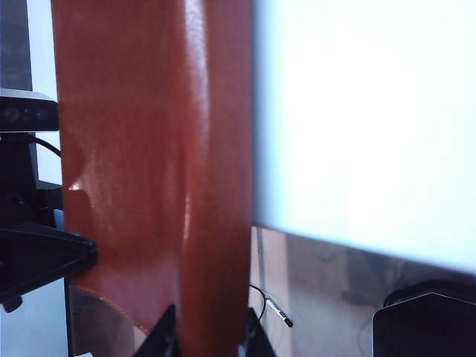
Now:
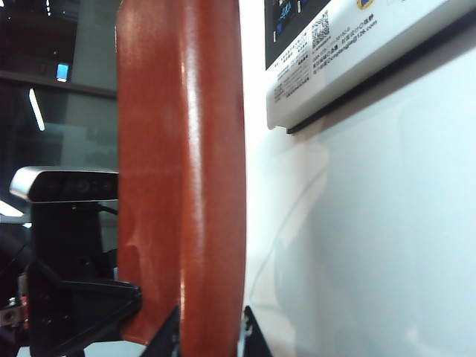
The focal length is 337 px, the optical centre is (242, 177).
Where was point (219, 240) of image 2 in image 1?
moved
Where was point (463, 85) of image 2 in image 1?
out of view
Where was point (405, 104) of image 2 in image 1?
out of view
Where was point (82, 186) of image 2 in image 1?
moved
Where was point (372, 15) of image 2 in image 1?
out of view
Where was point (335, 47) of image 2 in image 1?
out of view
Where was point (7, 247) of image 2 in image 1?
out of view
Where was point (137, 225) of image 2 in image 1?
moved
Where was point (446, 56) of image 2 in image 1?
out of view
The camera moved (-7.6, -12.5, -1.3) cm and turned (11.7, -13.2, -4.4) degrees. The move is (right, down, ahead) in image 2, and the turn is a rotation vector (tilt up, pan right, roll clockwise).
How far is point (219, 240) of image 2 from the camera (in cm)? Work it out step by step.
Same point in image 1: it moved, so can't triangulate
Depth by eye ≈ 8.7 cm
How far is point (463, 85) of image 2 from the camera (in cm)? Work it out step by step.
Same point in image 1: out of view, so can't triangulate
Depth by eye ≈ 15.9 cm
